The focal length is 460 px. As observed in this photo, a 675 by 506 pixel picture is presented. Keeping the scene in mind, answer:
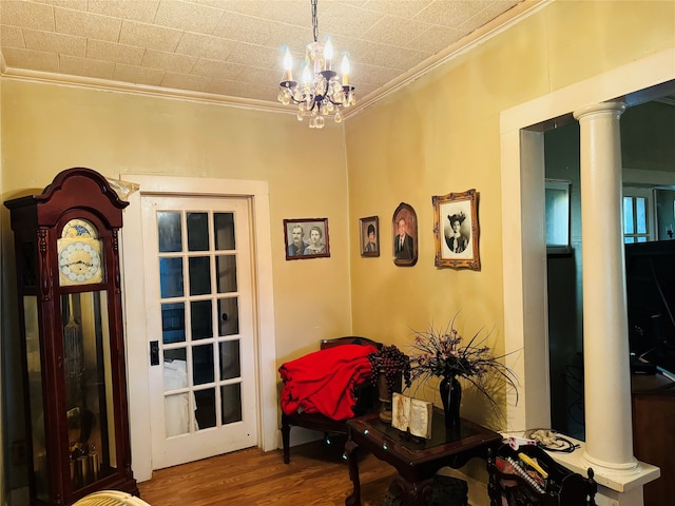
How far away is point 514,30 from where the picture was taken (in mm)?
2264

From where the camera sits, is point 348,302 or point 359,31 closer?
point 359,31

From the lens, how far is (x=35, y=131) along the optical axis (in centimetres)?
281

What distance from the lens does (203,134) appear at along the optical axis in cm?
329

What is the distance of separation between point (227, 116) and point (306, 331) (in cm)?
176

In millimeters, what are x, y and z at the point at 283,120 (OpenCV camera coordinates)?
(-427, -1039, 3574)

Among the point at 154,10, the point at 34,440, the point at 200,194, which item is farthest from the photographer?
the point at 200,194

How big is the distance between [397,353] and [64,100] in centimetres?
265

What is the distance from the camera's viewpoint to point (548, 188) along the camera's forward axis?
3061mm

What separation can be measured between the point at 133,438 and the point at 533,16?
3.41 meters

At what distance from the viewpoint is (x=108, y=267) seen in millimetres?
2654

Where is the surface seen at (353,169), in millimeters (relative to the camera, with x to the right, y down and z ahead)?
(134, -687, 3729)

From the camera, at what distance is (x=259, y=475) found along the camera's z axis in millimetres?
3090

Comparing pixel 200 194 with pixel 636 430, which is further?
pixel 200 194

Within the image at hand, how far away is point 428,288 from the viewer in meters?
2.92

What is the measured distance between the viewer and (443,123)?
2.75 m

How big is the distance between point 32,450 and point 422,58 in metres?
3.22

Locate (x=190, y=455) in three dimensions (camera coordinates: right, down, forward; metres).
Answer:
(-1.07, 1.48, 3.32)

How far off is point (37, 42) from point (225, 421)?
8.92 feet

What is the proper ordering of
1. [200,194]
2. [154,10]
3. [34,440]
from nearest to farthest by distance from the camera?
[154,10] < [34,440] < [200,194]

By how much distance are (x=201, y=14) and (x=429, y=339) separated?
221 cm

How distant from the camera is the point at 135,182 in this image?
3.07 meters

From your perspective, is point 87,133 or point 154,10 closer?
point 154,10
